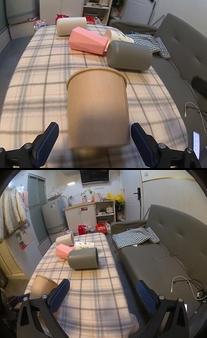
is the cream cup @ (71, 26) behind the pink faceted cup @ (88, 43) depth-wise
yes
What distance separates the spot at (82, 76) from the camera in mm?
123
How far away from the viewer does the spot at (43, 40) sit in mm?
310
